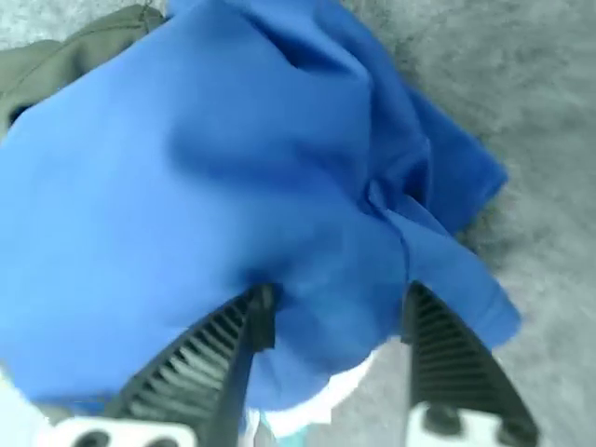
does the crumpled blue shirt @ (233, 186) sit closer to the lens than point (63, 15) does Yes
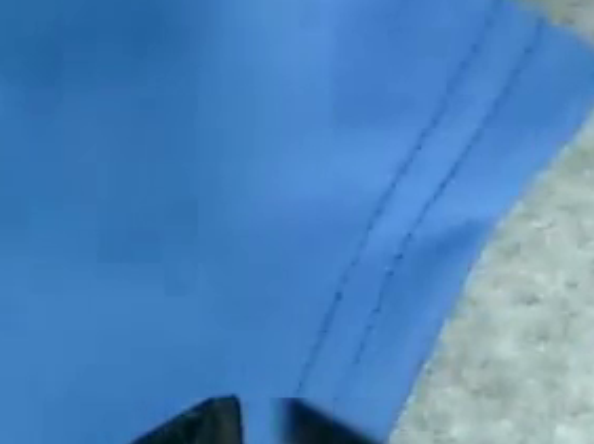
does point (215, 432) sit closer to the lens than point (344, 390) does Yes
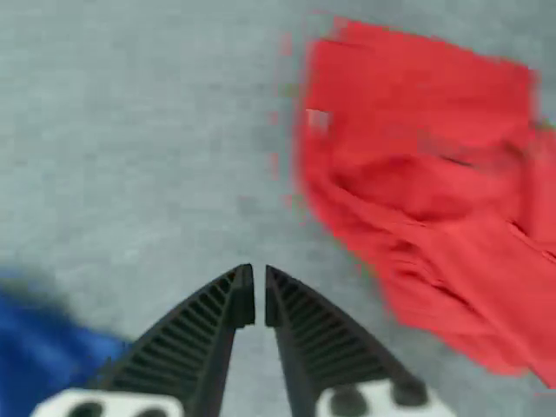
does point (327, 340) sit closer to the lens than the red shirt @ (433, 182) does Yes
